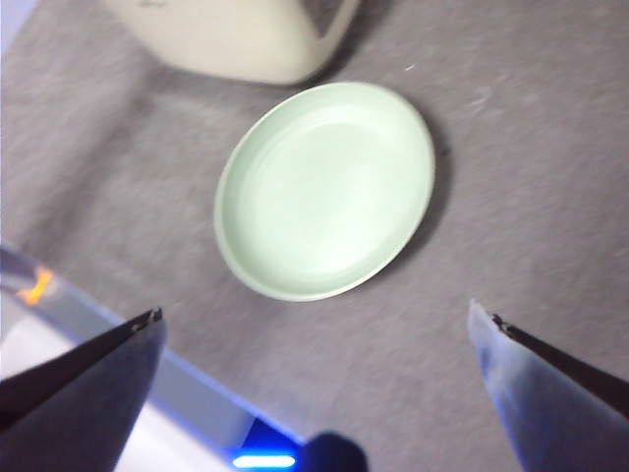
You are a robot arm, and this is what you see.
Q: What's the left-right and up-down distance between where the gripper is pointing and the toaster at column 237, row 39?
A: Shift it 7.4 cm left and 9.1 cm up.
Q: Exercise: find the lateral displacement from the fingertips to the plate at column 324, row 193.
A: Approximately 0.3 cm right.
